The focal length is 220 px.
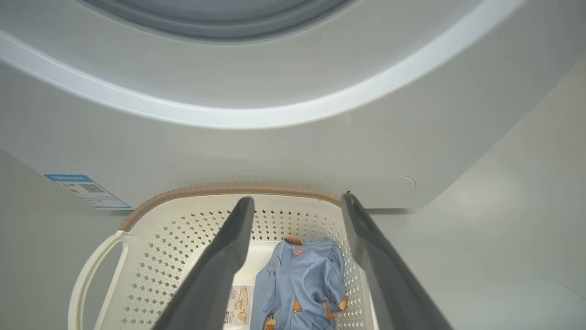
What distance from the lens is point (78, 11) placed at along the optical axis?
6.62 inches

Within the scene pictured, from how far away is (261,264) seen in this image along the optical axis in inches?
13.99

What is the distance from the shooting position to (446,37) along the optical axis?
0.559ft

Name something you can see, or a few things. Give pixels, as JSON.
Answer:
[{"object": "washing machine", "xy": [293, 155]}]

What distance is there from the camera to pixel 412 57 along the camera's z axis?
0.185 metres

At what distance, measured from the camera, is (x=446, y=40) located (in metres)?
0.171

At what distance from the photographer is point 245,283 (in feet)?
1.110
